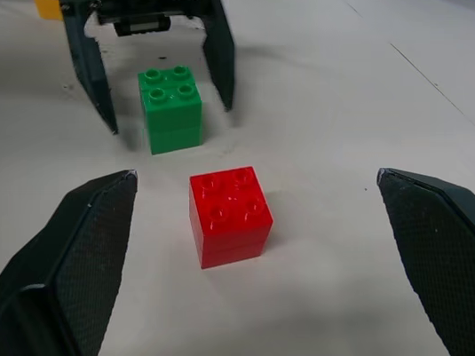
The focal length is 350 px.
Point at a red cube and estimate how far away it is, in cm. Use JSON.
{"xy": [229, 213], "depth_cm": 14.1}
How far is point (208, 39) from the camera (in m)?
0.22
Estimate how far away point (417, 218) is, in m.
0.08
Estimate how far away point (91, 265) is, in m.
0.07
